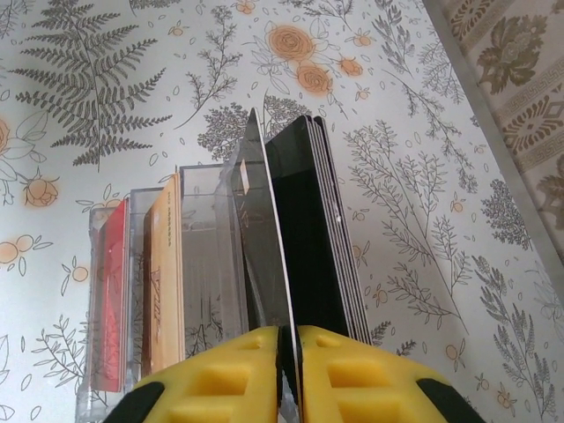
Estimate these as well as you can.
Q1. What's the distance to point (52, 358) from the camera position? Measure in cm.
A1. The camera is 18 centimetres from point (52, 358).

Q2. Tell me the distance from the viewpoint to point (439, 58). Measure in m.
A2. Its depth is about 0.32 metres.

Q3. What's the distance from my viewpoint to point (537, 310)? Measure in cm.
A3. 25 centimetres from the camera.

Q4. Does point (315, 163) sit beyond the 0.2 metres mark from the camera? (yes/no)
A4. No

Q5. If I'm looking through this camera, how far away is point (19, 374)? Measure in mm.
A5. Its depth is about 173 millimetres.

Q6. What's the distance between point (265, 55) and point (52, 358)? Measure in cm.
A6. Somewhere around 25 centimetres.

